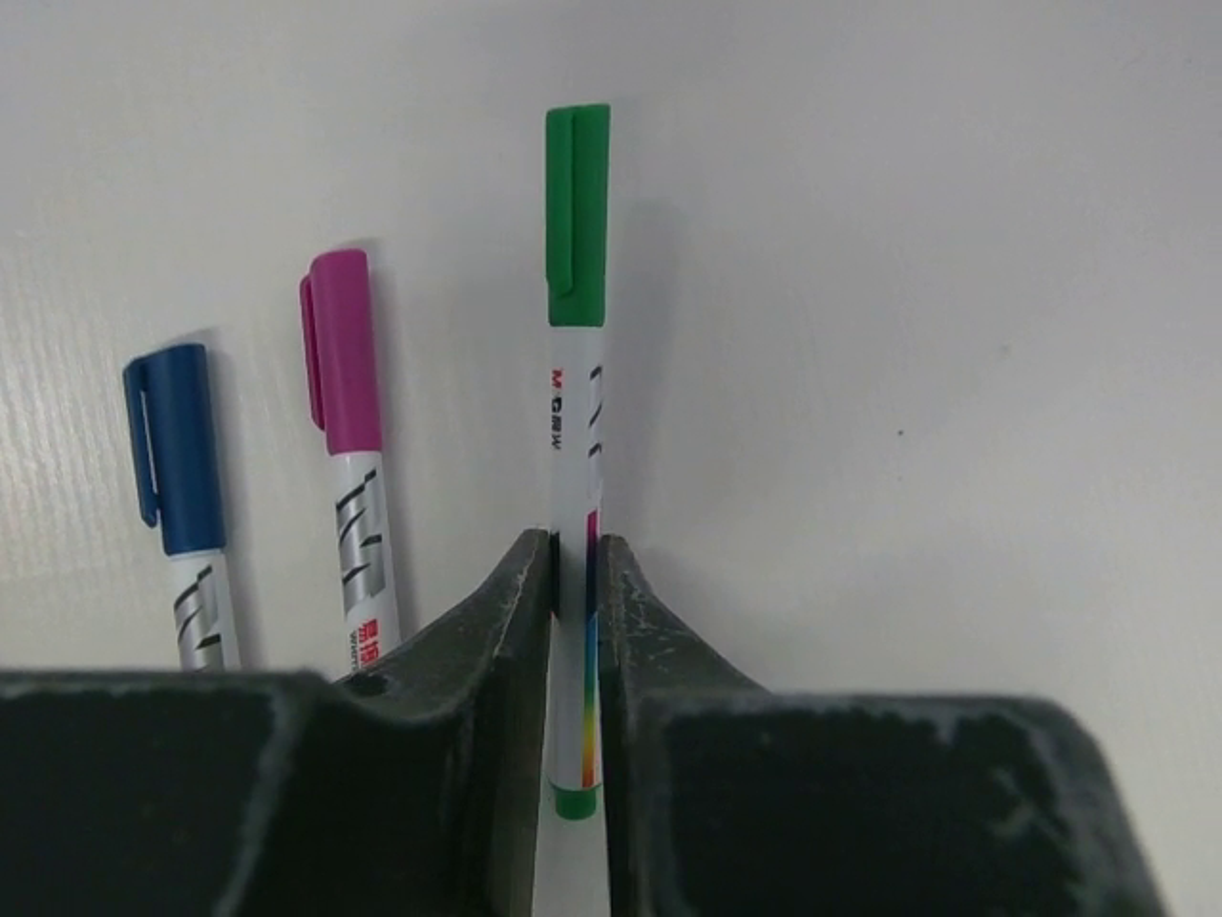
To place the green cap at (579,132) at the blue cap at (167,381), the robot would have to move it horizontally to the left in the image.
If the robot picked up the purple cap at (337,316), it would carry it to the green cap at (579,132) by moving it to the right in the frame.
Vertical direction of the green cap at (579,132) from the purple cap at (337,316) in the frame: up
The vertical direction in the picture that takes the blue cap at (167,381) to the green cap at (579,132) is up.
